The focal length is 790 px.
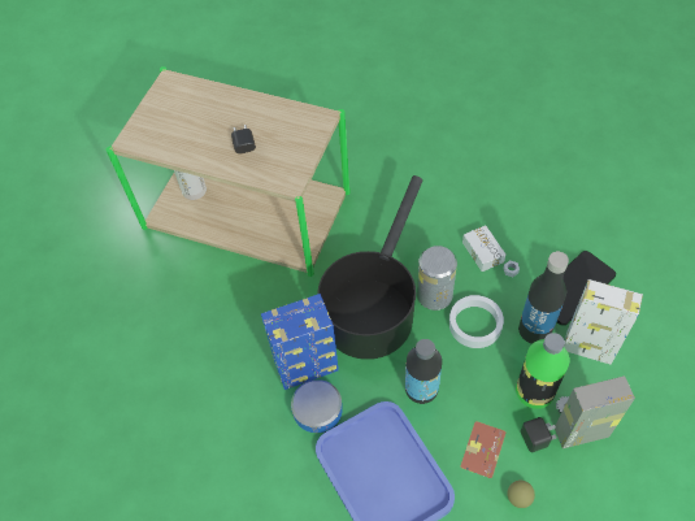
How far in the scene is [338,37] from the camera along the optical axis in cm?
184.8

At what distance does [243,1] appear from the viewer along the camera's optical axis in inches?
75.93

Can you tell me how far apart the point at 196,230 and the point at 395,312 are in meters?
0.426

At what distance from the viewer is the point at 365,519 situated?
1235 mm

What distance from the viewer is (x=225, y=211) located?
1570 mm

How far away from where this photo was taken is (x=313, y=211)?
1.561 meters

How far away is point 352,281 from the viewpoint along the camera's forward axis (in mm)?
1469

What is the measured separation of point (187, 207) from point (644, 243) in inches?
35.28

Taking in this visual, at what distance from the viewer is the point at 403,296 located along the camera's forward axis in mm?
1453

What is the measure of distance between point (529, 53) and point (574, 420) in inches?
36.85

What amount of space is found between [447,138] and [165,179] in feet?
1.945

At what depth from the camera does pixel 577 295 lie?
143.3 centimetres

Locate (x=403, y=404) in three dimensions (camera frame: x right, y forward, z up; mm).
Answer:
(95, 1341, -247)

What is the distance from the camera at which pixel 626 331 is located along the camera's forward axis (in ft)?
4.145

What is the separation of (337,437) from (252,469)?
0.148 metres

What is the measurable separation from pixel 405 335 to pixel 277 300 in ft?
0.829

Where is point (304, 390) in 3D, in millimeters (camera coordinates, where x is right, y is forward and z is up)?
(-73, 1326, -219)

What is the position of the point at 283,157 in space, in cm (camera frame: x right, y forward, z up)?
(-10.9, 135.1, 17.5)
